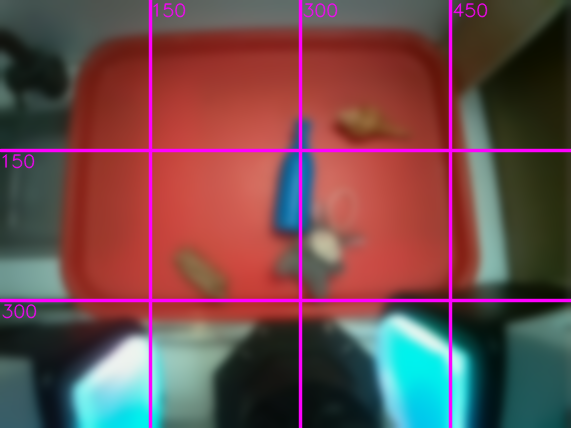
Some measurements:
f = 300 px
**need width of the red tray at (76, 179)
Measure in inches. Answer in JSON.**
{"value_in": 15.8}

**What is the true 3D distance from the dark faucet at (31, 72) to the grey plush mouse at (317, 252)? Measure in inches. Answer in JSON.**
{"value_in": 13.2}

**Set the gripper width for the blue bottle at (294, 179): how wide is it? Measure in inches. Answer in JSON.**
{"value_in": 1.2}

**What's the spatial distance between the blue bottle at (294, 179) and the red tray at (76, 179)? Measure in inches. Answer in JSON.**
{"value_in": 8.4}

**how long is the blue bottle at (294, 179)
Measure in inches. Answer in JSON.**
{"value_in": 4.3}

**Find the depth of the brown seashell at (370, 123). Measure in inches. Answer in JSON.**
{"value_in": 11.0}

